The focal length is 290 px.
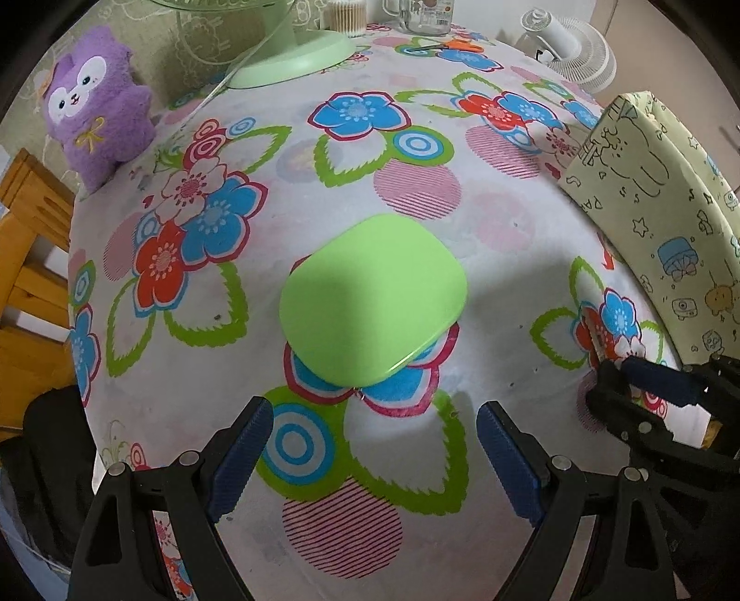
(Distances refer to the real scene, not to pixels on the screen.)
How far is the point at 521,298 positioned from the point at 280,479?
0.515ft

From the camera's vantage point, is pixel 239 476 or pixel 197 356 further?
pixel 197 356

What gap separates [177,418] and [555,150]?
1.127ft

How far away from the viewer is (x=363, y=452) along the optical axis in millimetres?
123

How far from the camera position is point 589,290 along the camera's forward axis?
141 millimetres

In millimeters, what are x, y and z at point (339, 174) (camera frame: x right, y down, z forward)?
(-22, -97, 167)

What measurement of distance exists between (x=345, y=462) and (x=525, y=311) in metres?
0.121

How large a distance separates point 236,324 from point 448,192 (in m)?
0.148

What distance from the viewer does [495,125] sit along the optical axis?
7.20 inches

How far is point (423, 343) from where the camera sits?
0.429ft

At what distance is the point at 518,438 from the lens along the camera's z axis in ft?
0.270

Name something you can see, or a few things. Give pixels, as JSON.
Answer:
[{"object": "white fan", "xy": [573, 51]}, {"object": "glass jar", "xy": [425, 16]}, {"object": "wooden chair", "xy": [27, 277]}, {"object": "purple plush toy", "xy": [99, 106]}]

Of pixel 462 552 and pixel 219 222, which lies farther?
pixel 219 222

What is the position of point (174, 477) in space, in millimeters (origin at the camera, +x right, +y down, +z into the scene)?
(-59, 46, 59)

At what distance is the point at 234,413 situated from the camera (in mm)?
128

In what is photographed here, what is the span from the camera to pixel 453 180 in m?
0.163

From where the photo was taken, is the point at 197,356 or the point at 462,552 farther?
the point at 197,356

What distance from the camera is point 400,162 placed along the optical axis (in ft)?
0.552
